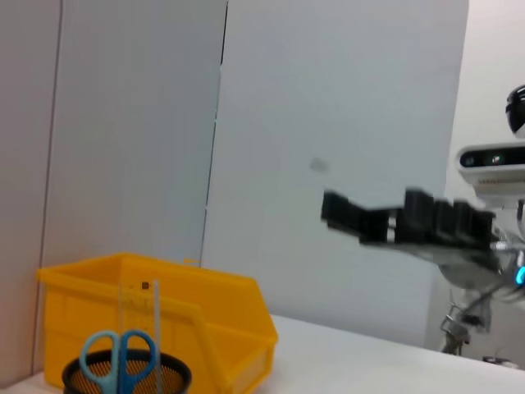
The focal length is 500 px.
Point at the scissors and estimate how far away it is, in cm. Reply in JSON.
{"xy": [117, 382], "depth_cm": 34.6}
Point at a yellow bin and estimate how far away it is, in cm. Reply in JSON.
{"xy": [217, 327], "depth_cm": 57.5}
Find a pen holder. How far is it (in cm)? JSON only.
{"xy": [175, 375], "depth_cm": 35.9}
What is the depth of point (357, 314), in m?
0.84
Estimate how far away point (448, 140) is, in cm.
79.5
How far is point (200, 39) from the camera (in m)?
0.81
